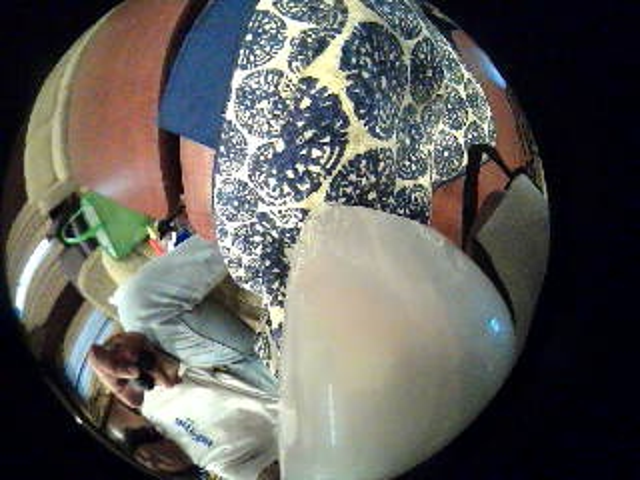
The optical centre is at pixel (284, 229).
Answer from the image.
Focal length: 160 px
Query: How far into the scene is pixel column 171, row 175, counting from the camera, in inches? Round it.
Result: 6
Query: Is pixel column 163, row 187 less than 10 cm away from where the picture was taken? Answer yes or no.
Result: no
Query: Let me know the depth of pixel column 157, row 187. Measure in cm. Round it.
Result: 16
